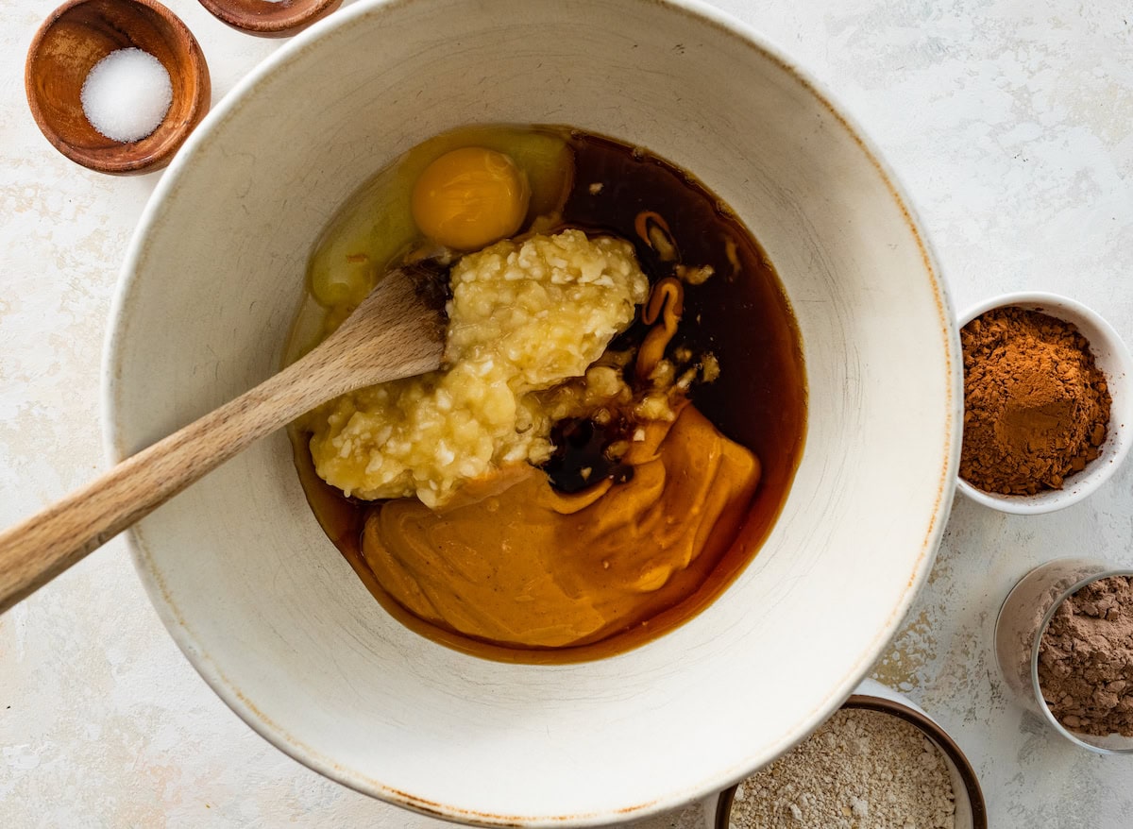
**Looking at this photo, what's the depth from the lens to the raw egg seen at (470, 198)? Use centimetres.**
37 centimetres

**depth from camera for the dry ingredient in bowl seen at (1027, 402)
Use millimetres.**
385 millimetres

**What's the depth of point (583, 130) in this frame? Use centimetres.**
38 centimetres

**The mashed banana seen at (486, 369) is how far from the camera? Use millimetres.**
358 millimetres

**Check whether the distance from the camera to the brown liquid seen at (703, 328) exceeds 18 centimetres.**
yep

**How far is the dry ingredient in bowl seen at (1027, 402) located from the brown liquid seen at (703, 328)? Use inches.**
4 inches

